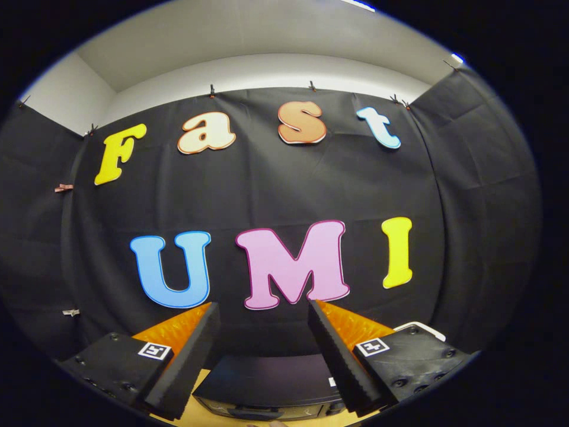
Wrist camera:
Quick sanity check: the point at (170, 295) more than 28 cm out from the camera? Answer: yes
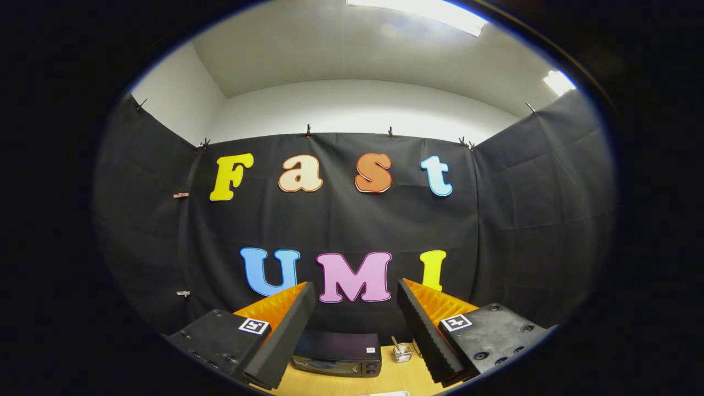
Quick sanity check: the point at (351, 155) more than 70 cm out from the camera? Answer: yes
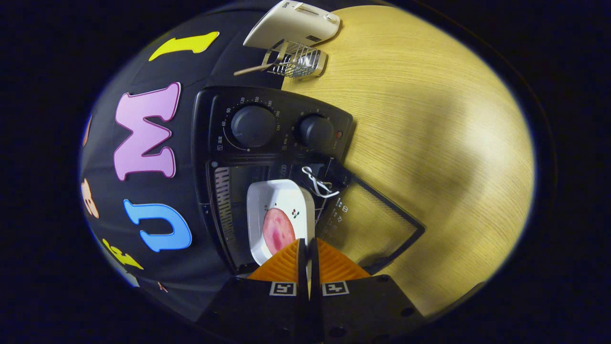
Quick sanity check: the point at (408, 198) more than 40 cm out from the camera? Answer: no
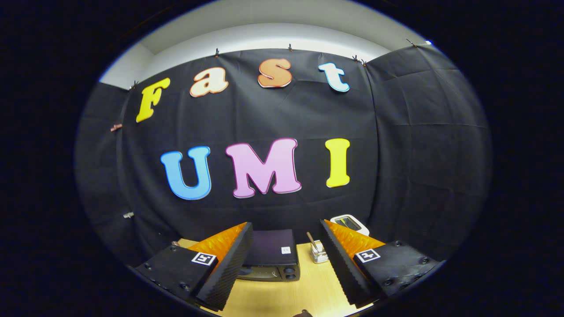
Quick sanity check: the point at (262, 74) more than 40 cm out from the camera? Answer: yes
